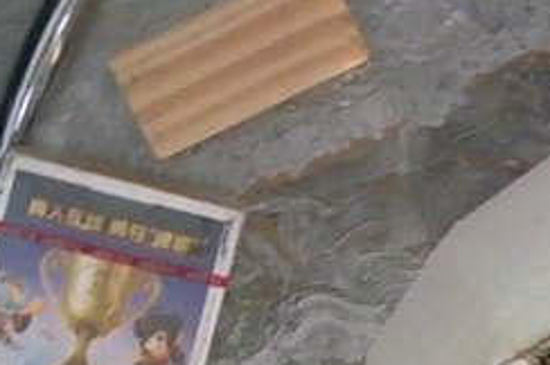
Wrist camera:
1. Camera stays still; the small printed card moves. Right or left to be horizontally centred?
right
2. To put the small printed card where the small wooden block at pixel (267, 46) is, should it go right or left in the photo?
right
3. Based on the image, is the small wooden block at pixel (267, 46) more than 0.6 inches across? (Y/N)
Y
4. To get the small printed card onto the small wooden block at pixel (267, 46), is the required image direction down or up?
up
